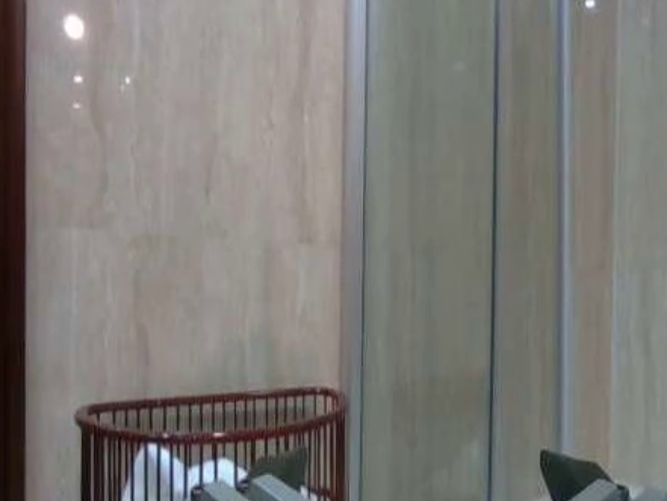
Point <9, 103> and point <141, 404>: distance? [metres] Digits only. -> 0.364
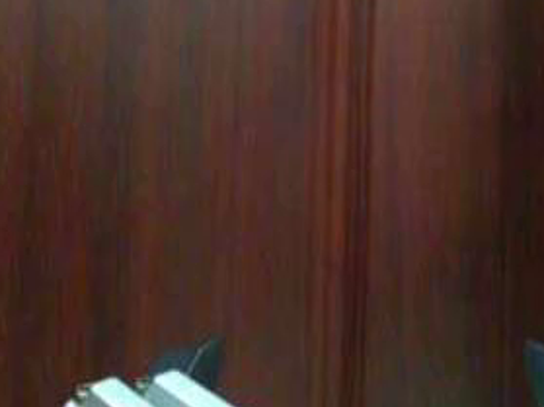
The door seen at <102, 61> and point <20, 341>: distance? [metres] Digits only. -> 0.184
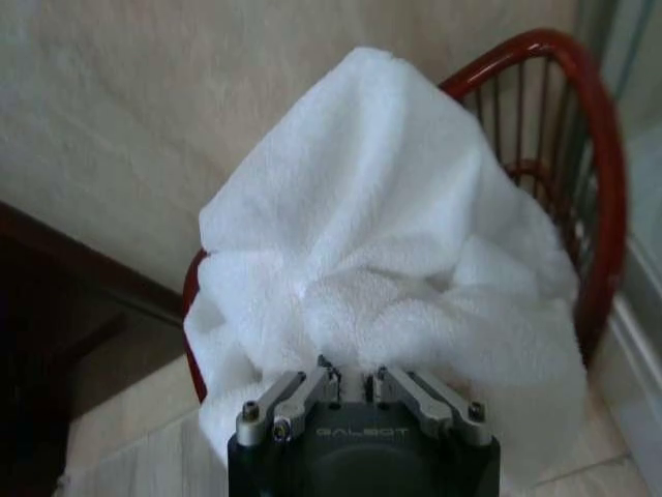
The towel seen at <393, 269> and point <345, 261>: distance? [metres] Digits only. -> 0.028
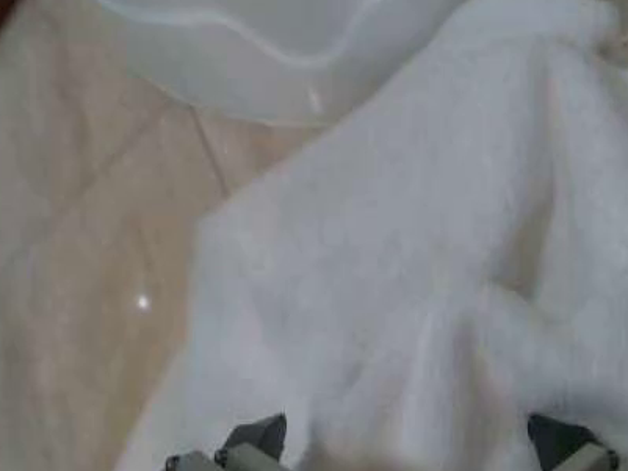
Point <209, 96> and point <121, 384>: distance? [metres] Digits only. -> 0.227
